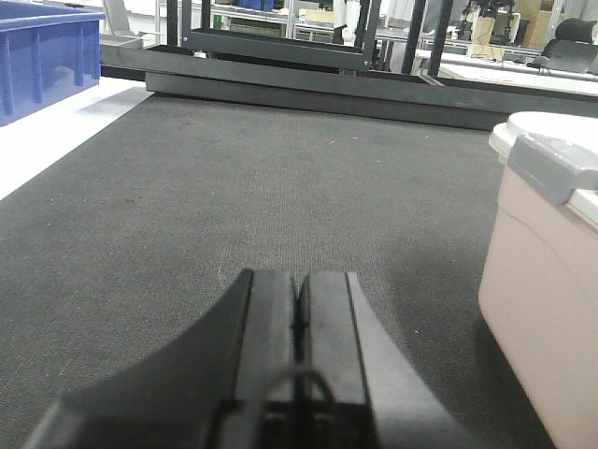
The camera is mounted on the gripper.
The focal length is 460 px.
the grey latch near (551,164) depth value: 24 centimeters
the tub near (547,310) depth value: 26 centimeters
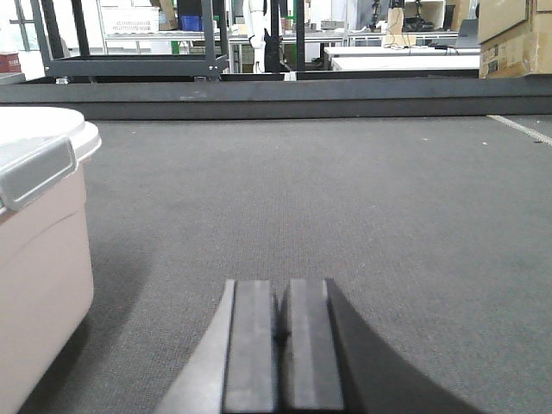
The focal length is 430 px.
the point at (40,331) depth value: 26 centimeters
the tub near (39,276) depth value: 25 centimeters
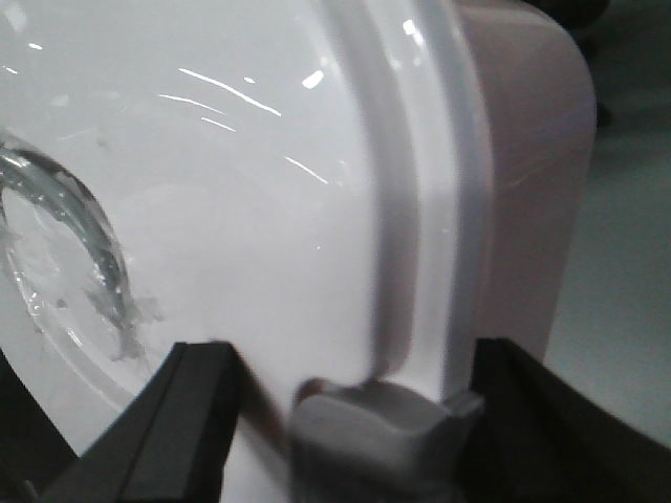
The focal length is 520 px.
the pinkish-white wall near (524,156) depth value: 11 centimeters
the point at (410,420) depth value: 8 centimeters
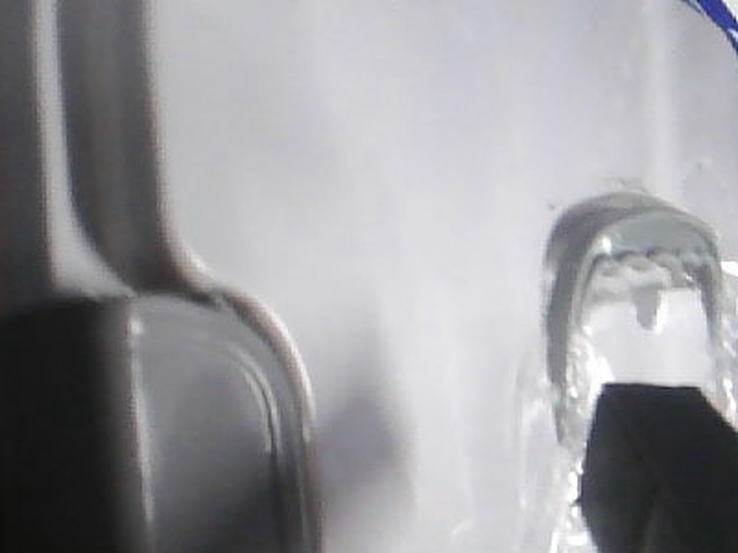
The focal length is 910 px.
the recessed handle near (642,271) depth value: 19 centimeters
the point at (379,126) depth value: 12 centimeters
